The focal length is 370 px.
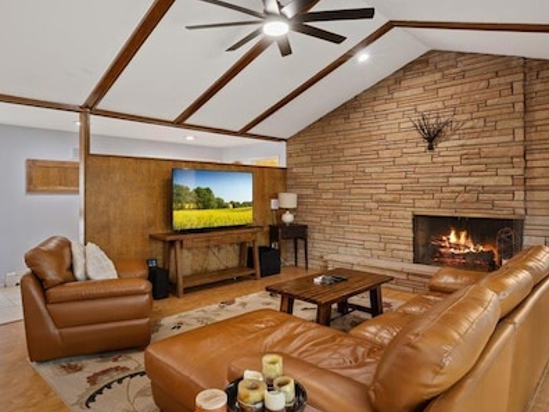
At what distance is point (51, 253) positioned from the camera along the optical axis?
9.62 feet

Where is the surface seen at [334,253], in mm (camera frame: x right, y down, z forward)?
(977, 761, 6037)

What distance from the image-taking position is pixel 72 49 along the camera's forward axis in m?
3.37

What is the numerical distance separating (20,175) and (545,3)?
6.61 metres

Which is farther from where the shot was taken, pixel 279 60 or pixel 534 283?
pixel 279 60

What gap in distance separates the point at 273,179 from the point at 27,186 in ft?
12.9

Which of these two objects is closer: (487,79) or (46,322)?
(46,322)

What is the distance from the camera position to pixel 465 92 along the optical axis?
184 inches

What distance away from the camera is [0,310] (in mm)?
4191

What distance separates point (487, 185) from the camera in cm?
456

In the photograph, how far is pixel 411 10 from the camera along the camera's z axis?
3.62m

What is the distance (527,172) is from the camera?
428 cm

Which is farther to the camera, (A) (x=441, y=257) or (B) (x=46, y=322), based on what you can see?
(A) (x=441, y=257)

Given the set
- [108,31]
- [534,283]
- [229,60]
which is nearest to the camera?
[534,283]

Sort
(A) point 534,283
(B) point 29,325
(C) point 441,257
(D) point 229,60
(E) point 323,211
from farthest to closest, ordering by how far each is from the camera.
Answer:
(E) point 323,211, (C) point 441,257, (D) point 229,60, (B) point 29,325, (A) point 534,283

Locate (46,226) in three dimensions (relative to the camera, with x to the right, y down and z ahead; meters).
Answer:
(-3.67, 0.33, 5.80)

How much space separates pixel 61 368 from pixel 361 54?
4519 millimetres

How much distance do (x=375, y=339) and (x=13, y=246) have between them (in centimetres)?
557

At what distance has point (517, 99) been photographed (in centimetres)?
428

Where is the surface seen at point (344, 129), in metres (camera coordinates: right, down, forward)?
(1.12, -1.24, 5.90)

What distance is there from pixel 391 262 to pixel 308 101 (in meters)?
2.67

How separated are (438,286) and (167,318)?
268 cm

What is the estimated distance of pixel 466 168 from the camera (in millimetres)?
4698
